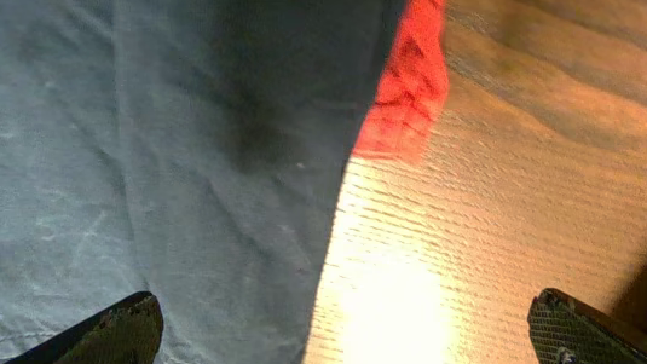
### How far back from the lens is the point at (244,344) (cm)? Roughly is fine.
17 cm.

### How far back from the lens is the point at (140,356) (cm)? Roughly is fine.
9 cm.

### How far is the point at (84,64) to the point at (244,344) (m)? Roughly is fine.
0.12 m.

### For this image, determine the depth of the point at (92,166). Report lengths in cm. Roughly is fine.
14 cm.

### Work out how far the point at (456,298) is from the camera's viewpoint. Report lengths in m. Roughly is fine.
0.17 m.

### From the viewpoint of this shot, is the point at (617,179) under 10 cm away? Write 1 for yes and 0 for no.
0

